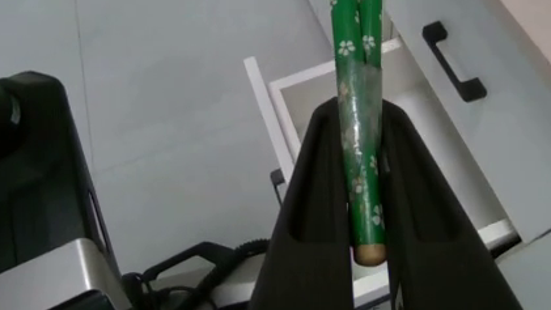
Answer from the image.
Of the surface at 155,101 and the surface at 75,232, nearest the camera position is the surface at 75,232.
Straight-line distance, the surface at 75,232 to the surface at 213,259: 514 millimetres.
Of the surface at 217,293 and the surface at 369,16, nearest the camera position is the surface at 369,16.
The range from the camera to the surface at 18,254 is 397 millimetres.
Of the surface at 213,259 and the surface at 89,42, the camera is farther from the surface at 89,42.
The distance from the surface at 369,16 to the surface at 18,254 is 392 millimetres.
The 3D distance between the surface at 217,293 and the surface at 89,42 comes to 1048 millimetres.
